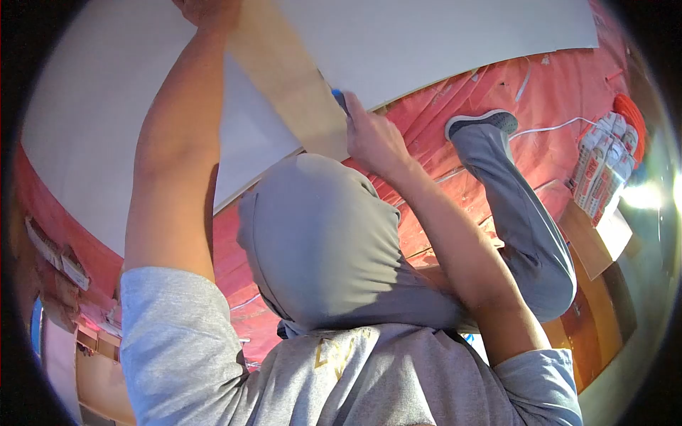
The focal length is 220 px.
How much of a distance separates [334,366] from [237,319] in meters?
1.373

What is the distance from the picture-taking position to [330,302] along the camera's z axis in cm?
20.6

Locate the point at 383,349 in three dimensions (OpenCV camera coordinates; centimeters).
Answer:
(4.7, 14.5, 21.2)

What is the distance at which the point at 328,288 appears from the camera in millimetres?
190

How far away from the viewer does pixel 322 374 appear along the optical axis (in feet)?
0.489

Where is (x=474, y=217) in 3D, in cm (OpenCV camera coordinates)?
(57.9, -1.2, 83.3)

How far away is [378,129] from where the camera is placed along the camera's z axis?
0.305 m

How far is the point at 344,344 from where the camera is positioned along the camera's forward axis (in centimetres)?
18.8

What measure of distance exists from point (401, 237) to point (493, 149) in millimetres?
595

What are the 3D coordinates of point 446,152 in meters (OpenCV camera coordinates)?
(0.307, -0.201, 0.571)

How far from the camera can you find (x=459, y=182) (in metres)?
0.673

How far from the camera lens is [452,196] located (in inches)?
28.18

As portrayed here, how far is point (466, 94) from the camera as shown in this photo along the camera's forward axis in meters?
0.429

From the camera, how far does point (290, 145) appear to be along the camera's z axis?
483mm

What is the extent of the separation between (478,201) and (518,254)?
51.8 cm

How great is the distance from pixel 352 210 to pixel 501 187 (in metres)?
0.400
